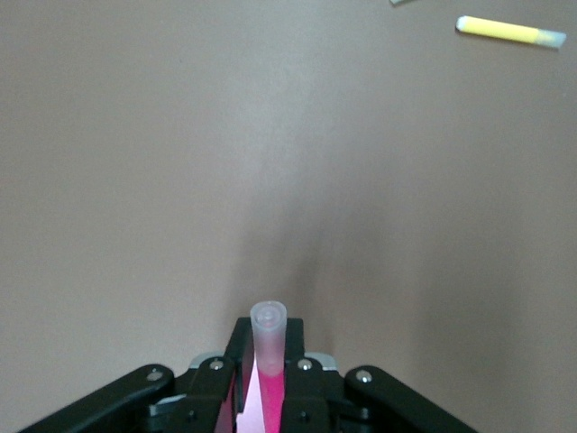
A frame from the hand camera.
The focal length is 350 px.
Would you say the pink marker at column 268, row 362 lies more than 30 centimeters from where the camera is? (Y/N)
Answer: N
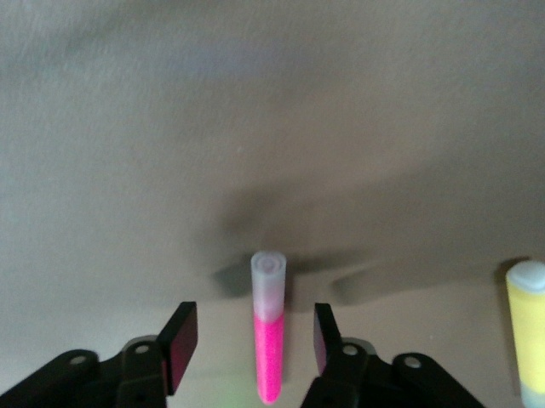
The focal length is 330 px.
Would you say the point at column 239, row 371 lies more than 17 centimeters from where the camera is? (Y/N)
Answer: Y
